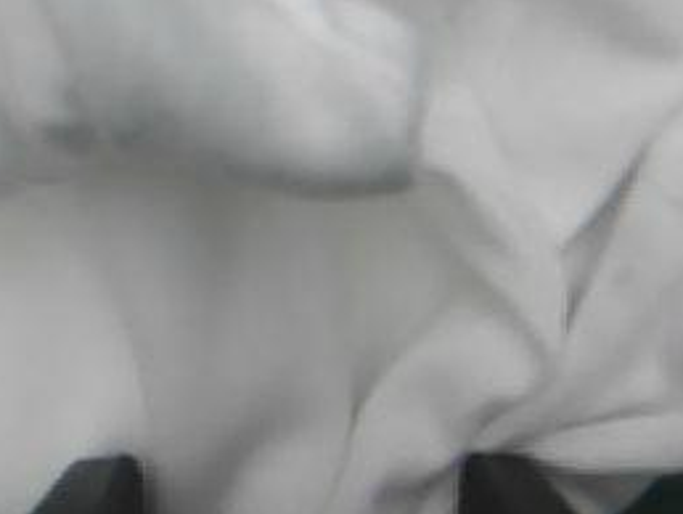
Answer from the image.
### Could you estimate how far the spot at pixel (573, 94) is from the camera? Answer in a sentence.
By my estimate, the spot at pixel (573, 94) is 11.2 cm from the camera.

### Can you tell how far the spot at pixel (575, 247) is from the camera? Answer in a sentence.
Relative to the camera, the spot at pixel (575, 247) sits at a depth of 11.3 cm.

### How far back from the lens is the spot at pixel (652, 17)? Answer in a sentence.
The spot at pixel (652, 17) is at a depth of 11.0 cm.

